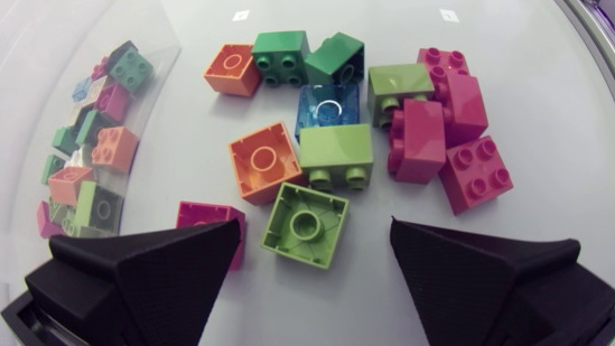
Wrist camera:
depth reading for the point at <379, 187>	13 centimeters.
the point at <194, 67> depth value	19 centimeters.
camera-to-point at <197, 168> distance	15 centimeters.
